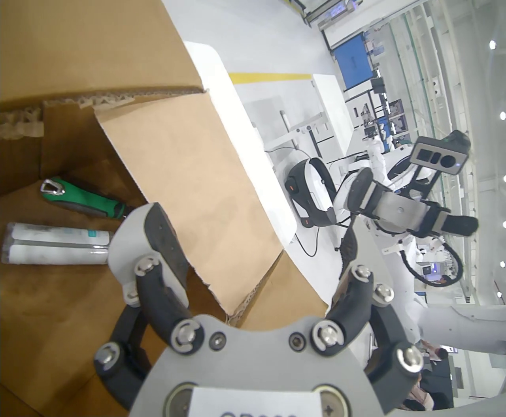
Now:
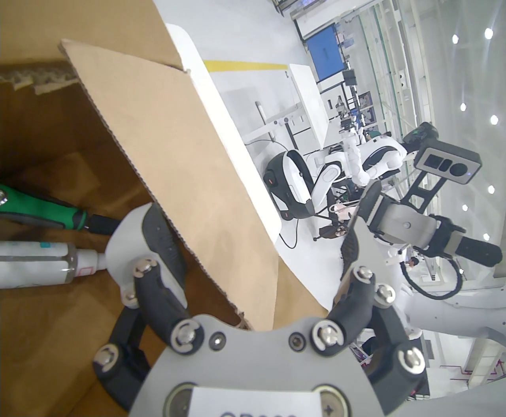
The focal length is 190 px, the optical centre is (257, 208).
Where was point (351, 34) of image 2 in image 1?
[381, 42]
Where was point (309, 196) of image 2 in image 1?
[330, 204]
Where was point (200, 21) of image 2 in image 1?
[230, 37]
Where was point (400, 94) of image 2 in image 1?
[434, 102]
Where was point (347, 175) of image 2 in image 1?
hidden
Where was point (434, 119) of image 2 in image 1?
[471, 128]
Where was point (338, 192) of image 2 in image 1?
hidden
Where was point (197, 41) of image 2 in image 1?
[226, 55]
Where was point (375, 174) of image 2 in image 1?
[401, 183]
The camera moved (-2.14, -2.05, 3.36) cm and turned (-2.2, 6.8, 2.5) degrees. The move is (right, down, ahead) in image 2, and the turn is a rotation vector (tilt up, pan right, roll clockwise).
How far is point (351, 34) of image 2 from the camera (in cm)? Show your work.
Same point in image 1: (381, 42)
Lens distortion: too large to triangulate
Depth ≈ 499.5 cm
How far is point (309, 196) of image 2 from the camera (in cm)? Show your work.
Same point in image 1: (330, 204)
Lens distortion: small
Without the rotation = (330, 204) rotated by (2.2, -6.8, -2.5) degrees = (305, 194)
Parallax in x = 305 - 309 = -4 px, too small to triangulate
Depth ≈ 192.1 cm
